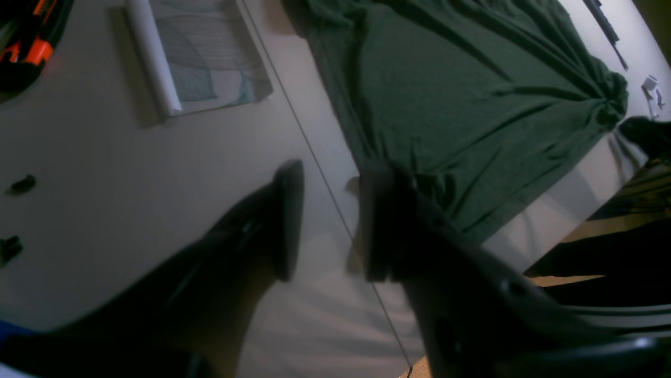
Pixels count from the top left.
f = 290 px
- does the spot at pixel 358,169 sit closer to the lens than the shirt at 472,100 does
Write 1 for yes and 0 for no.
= 1
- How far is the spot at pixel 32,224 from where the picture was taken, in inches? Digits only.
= 7.7
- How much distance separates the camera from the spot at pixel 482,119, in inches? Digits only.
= 15.9
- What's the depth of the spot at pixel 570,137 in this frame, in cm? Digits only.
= 46.6
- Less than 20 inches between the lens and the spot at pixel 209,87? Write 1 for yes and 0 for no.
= 1
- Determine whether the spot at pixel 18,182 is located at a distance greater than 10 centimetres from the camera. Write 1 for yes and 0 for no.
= 1
